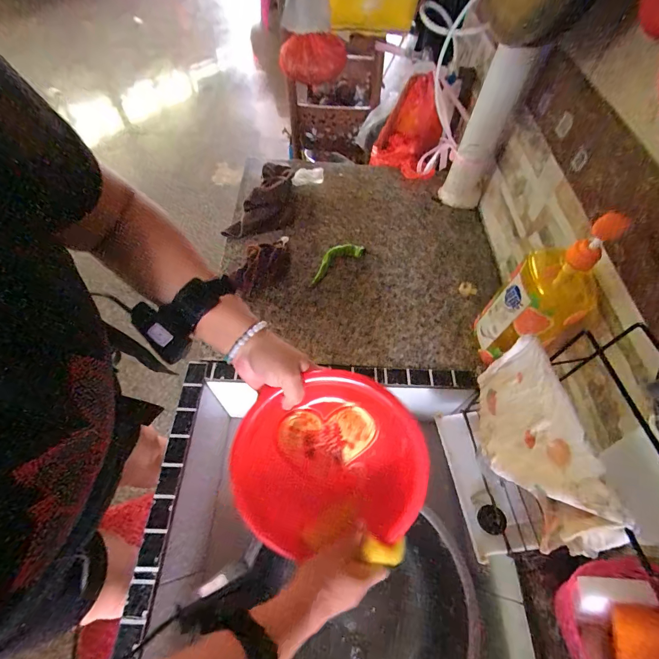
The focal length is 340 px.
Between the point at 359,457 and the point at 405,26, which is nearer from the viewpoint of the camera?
the point at 359,457

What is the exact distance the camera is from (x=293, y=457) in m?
0.475

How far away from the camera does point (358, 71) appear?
1.231 m

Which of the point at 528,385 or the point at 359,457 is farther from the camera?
the point at 359,457

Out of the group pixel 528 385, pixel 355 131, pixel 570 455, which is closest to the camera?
pixel 570 455

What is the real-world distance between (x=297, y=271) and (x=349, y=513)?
18.02 inches

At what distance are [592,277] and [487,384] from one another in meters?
0.203

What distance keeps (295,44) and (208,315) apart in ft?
3.013

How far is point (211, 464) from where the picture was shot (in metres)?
0.622

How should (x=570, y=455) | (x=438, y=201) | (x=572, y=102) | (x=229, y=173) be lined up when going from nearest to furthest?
(x=570, y=455) < (x=572, y=102) < (x=438, y=201) < (x=229, y=173)

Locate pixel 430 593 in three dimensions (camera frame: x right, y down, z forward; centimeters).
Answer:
(14.6, 38.0, 48.7)

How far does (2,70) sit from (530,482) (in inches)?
20.78

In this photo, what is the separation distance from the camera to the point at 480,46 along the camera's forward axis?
0.767m

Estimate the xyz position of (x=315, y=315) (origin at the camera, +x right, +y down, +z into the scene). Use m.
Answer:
(-0.028, -0.028, 0.660)

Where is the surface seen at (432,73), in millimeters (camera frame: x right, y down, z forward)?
(245, -609, 802)

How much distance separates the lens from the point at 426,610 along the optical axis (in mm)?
474

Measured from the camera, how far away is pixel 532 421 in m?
0.326

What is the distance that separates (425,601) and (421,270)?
569 millimetres

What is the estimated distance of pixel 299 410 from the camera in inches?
18.35

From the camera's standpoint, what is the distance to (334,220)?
31.18 inches

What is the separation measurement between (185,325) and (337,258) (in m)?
0.420

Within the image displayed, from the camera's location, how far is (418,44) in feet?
2.575
